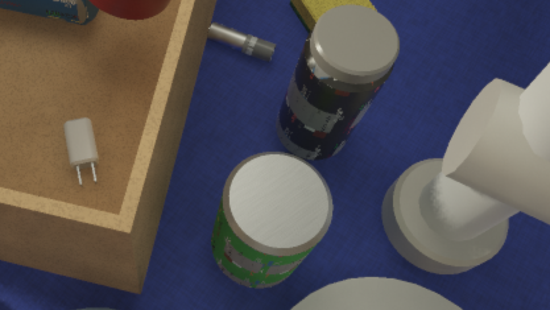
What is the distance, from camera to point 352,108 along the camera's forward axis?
17.55 inches

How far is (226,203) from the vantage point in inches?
15.25

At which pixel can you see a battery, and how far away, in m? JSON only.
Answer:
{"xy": [242, 41], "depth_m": 0.554}

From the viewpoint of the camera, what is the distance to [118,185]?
0.487m

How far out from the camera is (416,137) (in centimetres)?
56.1

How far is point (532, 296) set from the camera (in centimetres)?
51.7

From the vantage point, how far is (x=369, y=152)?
0.547 m

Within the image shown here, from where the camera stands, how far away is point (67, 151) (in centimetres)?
48.0

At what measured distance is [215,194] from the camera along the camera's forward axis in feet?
1.652

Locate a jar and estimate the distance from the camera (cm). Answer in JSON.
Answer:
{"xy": [335, 79], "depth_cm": 41.9}
